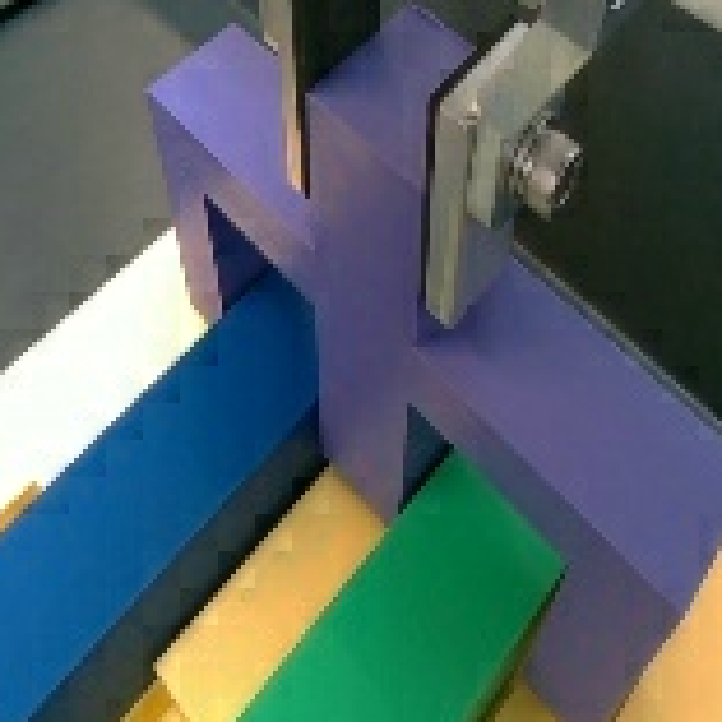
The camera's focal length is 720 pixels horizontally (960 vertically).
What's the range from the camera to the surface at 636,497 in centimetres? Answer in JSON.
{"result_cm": 14.0}
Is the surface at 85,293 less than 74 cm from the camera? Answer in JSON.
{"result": true}
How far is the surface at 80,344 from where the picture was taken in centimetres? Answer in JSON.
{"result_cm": 24.6}
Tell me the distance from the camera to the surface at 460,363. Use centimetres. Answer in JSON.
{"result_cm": 15.4}
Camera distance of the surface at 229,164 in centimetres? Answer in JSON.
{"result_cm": 18.2}
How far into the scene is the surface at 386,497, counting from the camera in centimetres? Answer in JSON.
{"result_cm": 19.8}
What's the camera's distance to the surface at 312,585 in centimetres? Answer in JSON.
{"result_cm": 20.5}
